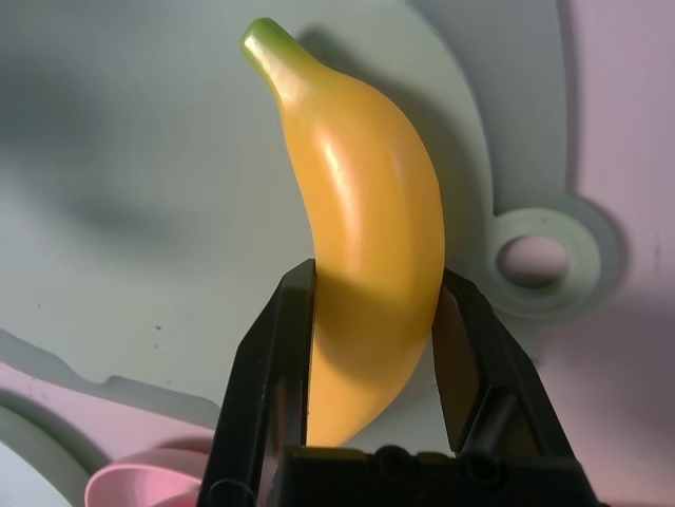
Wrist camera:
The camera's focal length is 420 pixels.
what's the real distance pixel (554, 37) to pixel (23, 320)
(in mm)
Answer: 280 mm
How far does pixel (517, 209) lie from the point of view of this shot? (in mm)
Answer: Approximately 115 mm.
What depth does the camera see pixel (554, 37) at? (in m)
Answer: About 0.097 m.
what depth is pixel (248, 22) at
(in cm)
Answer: Pixel (248, 22) sits about 11.9 cm away.
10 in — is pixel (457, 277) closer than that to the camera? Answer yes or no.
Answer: Yes.
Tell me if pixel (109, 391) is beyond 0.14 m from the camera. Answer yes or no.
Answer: Yes.
